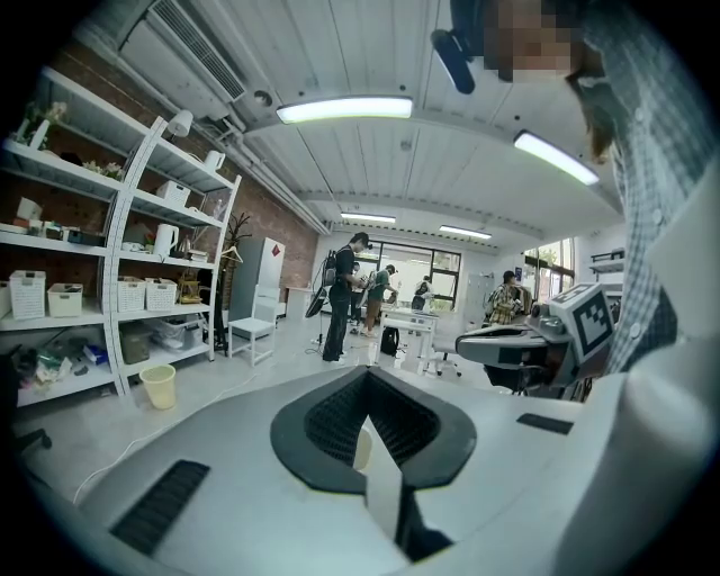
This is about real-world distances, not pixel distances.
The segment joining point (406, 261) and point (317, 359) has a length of 3.84 metres.
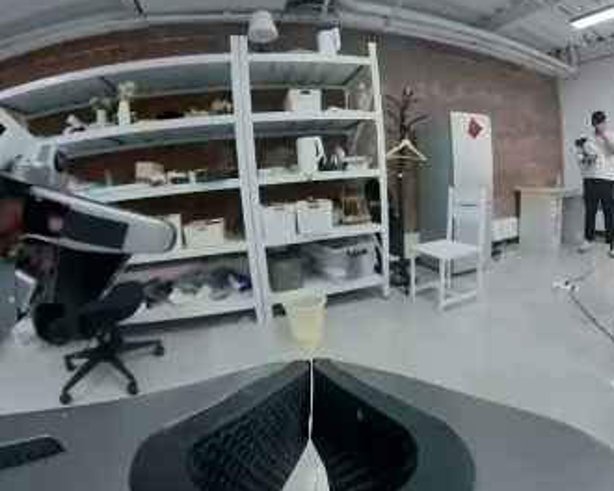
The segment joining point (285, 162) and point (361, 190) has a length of 0.71 metres.
